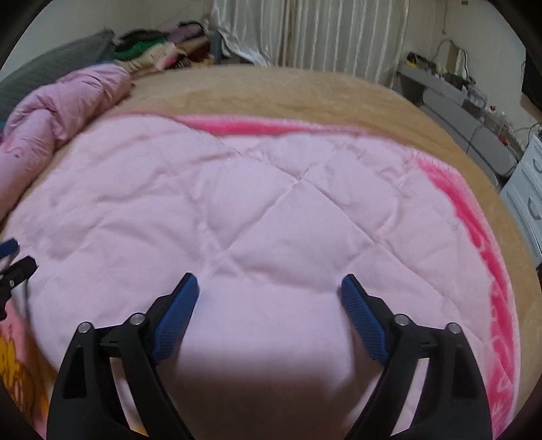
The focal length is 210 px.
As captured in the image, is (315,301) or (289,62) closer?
(315,301)

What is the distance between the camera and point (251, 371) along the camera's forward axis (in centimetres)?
7.6

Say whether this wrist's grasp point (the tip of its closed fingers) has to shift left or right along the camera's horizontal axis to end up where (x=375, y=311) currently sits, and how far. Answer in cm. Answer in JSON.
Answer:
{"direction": "right", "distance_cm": 4.2}

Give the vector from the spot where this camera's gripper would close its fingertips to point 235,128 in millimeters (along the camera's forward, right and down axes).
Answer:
(233, -67, -213)

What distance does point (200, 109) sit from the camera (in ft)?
1.547

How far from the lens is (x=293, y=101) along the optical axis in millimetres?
515

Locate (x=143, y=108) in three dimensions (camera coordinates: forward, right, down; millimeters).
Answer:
(543, -439, -393)

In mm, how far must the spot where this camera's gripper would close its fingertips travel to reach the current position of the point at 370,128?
466

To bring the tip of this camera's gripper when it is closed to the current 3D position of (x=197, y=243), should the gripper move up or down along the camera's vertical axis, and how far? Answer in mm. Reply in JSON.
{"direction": "up", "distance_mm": 24}

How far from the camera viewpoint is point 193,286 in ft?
0.317

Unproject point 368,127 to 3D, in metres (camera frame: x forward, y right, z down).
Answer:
(0.429, 0.239, -0.230)

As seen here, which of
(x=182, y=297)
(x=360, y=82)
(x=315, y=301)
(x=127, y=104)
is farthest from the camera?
(x=360, y=82)

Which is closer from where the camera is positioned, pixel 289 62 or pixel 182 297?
pixel 182 297

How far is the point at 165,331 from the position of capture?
6.5 cm

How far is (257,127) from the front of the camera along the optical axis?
361 millimetres

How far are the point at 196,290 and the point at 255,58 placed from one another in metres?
2.242

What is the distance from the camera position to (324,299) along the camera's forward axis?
0.346 feet

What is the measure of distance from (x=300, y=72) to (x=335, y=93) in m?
0.410

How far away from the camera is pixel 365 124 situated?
1.447 ft

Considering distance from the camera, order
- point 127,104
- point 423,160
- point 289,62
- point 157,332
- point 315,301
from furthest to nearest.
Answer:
point 289,62 > point 127,104 > point 423,160 > point 315,301 > point 157,332

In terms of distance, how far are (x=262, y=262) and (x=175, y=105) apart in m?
0.622

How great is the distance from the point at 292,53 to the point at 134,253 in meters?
2.346

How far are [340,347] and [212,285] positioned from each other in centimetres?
7.5

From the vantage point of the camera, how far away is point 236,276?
0.364 feet

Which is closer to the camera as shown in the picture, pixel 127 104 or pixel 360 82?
pixel 127 104

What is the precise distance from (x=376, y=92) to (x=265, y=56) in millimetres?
1489

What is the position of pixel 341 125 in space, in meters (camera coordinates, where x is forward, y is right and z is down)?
(0.414, 0.162, -0.217)
